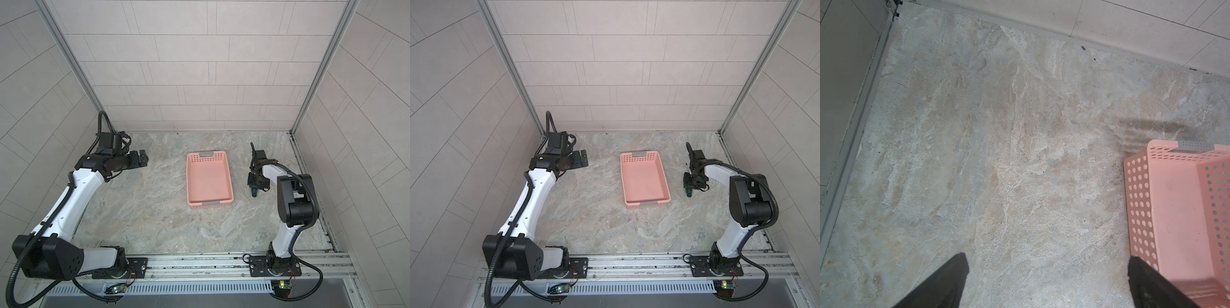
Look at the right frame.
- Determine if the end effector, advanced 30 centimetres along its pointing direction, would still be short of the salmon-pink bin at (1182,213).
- no
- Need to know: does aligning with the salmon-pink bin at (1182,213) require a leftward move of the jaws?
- no
